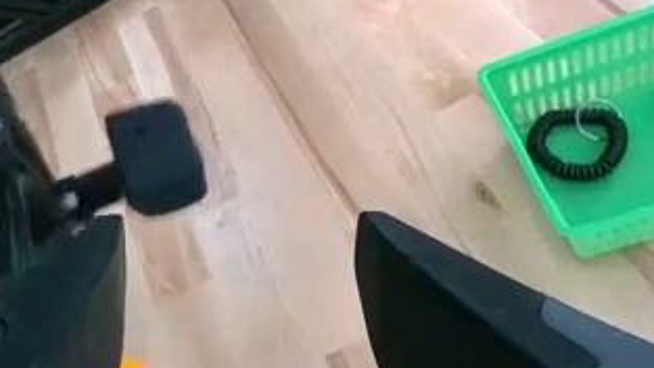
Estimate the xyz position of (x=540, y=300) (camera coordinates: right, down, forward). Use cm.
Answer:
(2.3, 1.3, 8.2)

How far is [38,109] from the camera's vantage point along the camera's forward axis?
574mm

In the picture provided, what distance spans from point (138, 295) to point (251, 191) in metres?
0.10

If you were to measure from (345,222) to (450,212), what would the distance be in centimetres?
6.3

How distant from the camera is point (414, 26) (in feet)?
1.68

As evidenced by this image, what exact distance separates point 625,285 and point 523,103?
0.373ft

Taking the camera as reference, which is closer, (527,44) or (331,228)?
(331,228)

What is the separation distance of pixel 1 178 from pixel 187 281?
215 mm

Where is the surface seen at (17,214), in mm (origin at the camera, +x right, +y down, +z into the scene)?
(-115, 12, 238)

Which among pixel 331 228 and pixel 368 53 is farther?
pixel 368 53

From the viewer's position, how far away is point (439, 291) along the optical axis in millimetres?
84

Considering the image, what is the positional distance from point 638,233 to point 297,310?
0.18 meters

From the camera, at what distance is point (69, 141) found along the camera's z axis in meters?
0.54

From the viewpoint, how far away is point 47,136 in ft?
1.82

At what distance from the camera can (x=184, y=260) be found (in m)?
0.46

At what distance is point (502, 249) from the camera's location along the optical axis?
41.0cm

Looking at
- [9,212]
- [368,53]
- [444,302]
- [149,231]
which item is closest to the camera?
[444,302]

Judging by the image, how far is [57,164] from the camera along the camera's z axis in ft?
1.75

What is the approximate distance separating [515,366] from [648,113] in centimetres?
39.8

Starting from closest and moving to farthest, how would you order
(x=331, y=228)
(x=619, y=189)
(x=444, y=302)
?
(x=444, y=302) < (x=619, y=189) < (x=331, y=228)

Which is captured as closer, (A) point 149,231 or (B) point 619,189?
(B) point 619,189

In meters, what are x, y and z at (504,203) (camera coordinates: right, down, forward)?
(0.099, 0.010, 0.424)

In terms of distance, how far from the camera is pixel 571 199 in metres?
0.41
